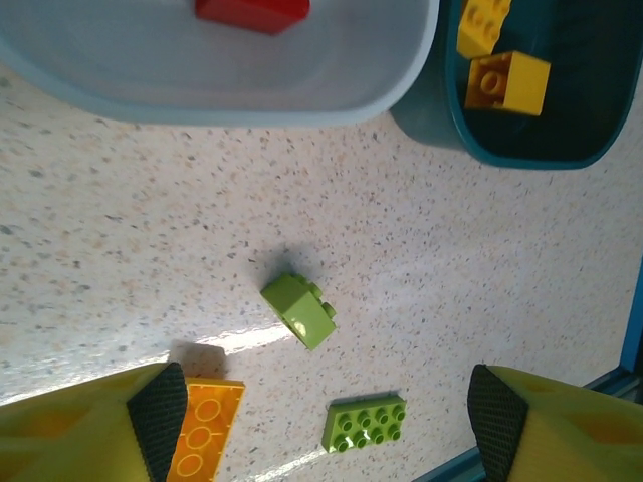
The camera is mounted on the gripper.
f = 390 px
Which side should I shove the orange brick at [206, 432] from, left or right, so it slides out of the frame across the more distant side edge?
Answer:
Left.
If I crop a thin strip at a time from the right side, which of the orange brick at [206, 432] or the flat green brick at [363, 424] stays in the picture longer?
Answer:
The orange brick.
